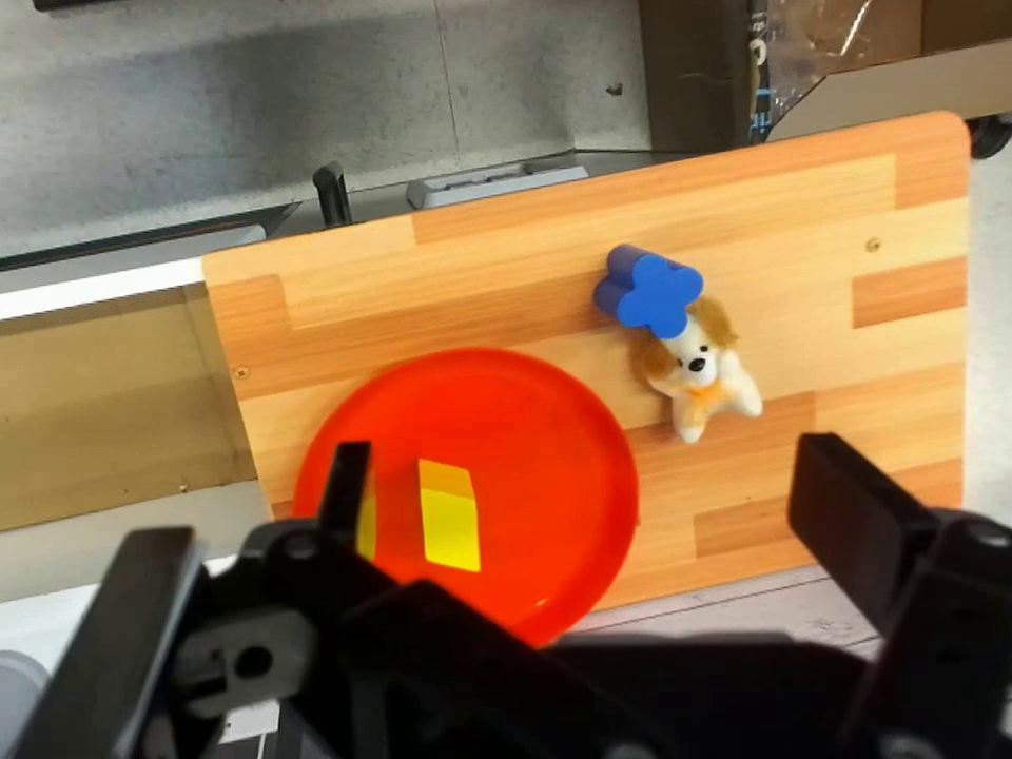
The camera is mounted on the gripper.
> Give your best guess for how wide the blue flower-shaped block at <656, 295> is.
4.3 centimetres
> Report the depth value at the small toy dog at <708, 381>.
37.1 centimetres
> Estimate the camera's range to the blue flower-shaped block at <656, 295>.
36.0 centimetres
